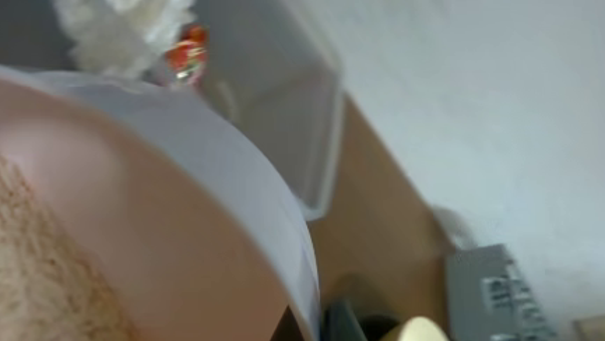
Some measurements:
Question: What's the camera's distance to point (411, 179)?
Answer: roughly 77.3 cm

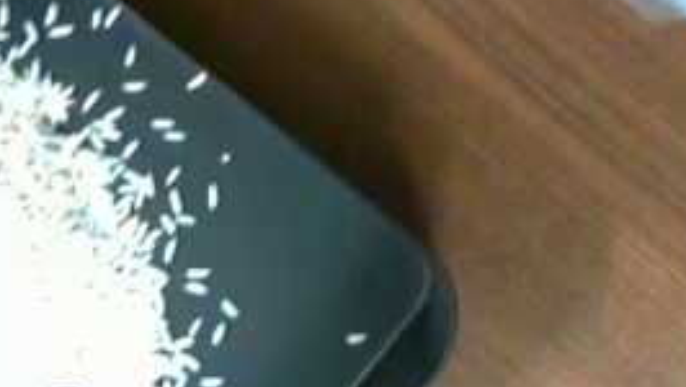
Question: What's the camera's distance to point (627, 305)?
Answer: roughly 24.2 cm

